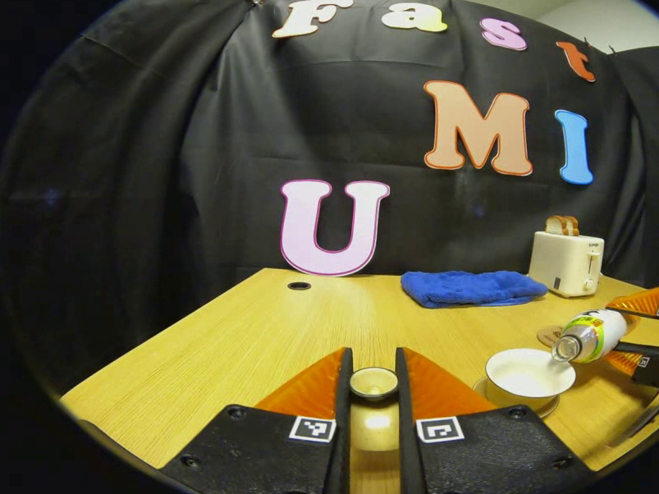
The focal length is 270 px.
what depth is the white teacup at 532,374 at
15.4 cm
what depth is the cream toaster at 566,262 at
45.3 cm
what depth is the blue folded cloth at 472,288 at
50.5 cm
